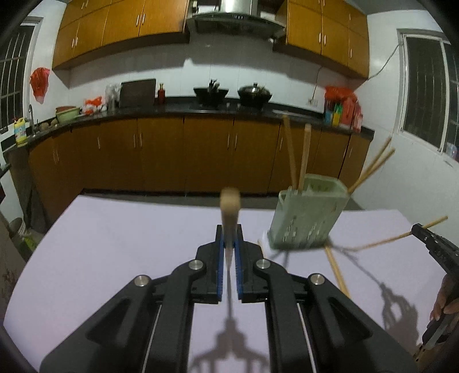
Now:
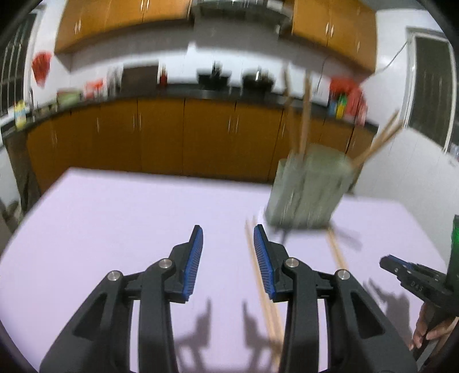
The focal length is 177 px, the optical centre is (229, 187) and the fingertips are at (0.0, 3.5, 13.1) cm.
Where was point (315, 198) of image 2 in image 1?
[313, 221]
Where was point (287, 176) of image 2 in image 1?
[287, 204]
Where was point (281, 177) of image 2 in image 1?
[282, 205]
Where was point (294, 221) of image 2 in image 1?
[295, 243]
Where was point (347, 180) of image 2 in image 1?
[342, 202]
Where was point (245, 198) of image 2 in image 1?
[249, 221]
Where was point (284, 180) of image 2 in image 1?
[285, 207]
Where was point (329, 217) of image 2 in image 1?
[326, 236]
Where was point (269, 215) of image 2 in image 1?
[272, 239]
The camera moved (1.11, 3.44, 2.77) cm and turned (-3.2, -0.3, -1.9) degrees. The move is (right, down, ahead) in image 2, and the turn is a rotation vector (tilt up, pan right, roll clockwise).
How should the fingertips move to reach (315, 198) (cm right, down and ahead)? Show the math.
In image 1: (313, 221)
Lens distortion: too large to triangulate
Depth ≈ 27.4 cm
Right of the camera ≈ 14.6 cm
Down from the camera ≈ 1.9 cm
Offset = (right, down, depth) − fingertips = (14.6, 1.9, 27.4) − (0.0, 3.5, 13.1) = (14.6, -1.6, 14.3) cm
Between the fingers? no
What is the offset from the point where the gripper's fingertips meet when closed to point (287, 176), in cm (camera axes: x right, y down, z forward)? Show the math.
In image 1: (287, 204)
Lens distortion: too large to triangulate
Depth ≈ 25.2 cm
Right of the camera ≈ 8.6 cm
Down from the camera ≈ -1.7 cm
Offset = (right, down, depth) − fingertips = (8.6, -1.7, 25.2) − (0.0, 3.5, 13.1) = (8.6, -5.2, 12.1) cm
Between the fingers? no
